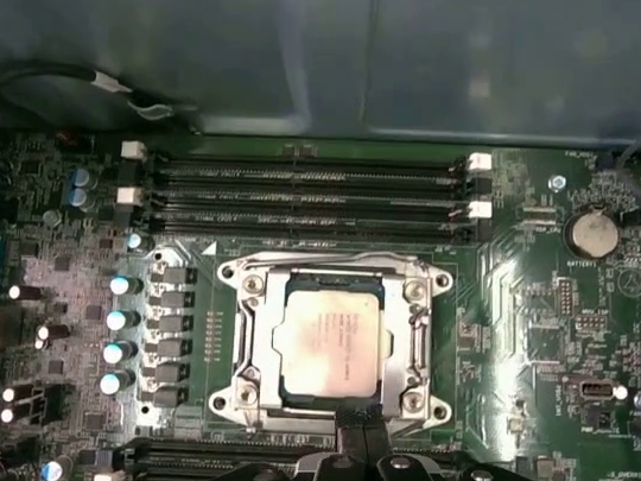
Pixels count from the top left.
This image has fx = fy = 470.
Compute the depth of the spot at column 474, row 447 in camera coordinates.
195 mm

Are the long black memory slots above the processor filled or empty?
They are empty

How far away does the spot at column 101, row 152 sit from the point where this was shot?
219 mm

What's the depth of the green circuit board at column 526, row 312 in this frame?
203 mm

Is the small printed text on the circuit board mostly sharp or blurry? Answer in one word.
Blurry

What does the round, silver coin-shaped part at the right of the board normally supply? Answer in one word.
Power

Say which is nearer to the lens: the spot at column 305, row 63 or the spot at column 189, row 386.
the spot at column 305, row 63

